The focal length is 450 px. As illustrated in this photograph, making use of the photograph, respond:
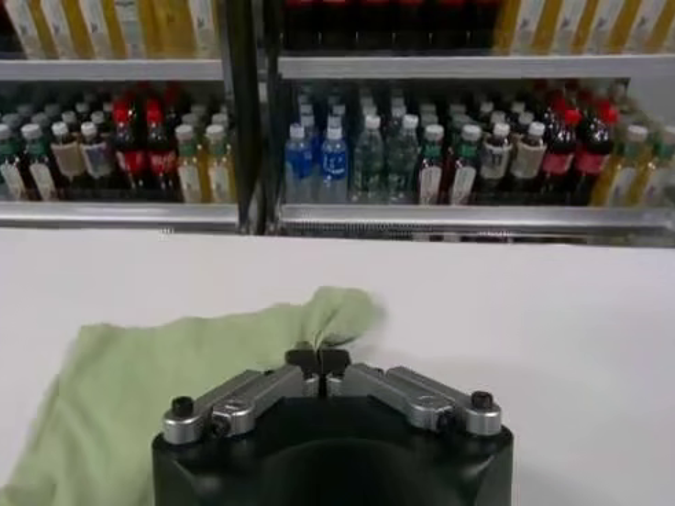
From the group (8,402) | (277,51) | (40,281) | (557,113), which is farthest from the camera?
(557,113)

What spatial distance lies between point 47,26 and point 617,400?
1.104 meters

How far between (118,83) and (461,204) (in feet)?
3.013

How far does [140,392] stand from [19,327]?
0.086 metres

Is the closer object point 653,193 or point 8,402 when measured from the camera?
point 8,402

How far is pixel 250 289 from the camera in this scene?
0.261 m

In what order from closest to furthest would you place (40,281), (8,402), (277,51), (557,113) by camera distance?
(8,402) < (40,281) < (277,51) < (557,113)

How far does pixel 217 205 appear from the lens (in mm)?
965

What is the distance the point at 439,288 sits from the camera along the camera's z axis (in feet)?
0.884

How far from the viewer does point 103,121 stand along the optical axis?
3.348 ft

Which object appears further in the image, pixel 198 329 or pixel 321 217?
pixel 321 217

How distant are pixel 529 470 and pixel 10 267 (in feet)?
1.004

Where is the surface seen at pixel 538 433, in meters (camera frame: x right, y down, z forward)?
(0.086, 0.078, 0.198)

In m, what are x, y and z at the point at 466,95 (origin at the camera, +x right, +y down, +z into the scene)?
(0.323, -0.397, 1.161)

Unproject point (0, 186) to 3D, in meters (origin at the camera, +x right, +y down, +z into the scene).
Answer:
(-0.836, -0.166, 1.053)

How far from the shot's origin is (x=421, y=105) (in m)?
1.104

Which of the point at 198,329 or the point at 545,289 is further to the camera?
the point at 545,289

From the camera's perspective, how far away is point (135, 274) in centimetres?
26.8

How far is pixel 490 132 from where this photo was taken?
102.5 cm

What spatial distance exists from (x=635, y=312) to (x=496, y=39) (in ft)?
2.707

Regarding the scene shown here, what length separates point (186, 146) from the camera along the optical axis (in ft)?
3.292

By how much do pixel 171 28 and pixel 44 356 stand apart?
858mm

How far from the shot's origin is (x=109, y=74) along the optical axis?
0.892 meters
